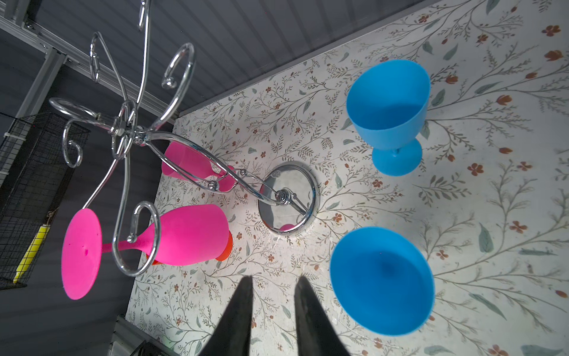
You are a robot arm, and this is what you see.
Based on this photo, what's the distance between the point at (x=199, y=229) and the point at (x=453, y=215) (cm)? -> That's roughly 36.0 cm.
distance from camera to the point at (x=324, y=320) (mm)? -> The point at (x=324, y=320) sits about 66 mm away.
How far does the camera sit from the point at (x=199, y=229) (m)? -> It's about 0.273 m away.
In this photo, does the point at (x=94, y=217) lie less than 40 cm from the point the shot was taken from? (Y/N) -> Y
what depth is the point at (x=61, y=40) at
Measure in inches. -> Roughly 23.5 in.
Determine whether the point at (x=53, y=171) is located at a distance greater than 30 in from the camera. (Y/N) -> N
